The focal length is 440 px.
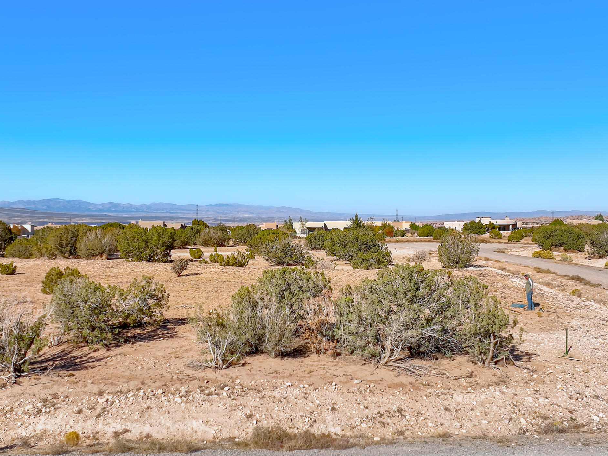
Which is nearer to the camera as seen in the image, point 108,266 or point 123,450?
point 123,450

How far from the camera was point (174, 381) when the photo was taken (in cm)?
798

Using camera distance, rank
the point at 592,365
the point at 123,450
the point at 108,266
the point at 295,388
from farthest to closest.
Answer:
the point at 108,266 → the point at 592,365 → the point at 295,388 → the point at 123,450

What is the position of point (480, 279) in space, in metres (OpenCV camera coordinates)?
(8.19, 2.39, 20.65)

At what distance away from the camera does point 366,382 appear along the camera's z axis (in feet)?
26.7

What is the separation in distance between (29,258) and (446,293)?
85.2 ft

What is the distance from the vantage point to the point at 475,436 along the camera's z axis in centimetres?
643

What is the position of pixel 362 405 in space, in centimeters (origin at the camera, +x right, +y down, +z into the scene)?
(94, 290, 724)

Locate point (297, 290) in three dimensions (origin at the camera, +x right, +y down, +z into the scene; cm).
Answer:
(-16, 153, 1074)

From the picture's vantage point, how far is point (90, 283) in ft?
34.9

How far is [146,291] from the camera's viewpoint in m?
11.3

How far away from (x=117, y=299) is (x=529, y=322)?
11.7 m

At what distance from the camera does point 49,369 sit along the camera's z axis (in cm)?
840

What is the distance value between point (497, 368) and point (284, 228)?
4056 centimetres

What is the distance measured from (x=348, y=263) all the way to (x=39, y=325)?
1888 centimetres

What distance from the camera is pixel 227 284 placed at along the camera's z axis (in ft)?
59.2

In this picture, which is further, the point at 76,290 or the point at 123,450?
the point at 76,290

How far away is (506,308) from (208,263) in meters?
15.9

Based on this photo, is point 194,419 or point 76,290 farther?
point 76,290

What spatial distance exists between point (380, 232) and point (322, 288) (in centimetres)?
2510

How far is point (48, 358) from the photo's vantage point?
909 cm

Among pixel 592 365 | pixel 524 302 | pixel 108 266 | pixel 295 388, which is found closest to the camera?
pixel 295 388

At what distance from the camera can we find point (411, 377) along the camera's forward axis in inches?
333
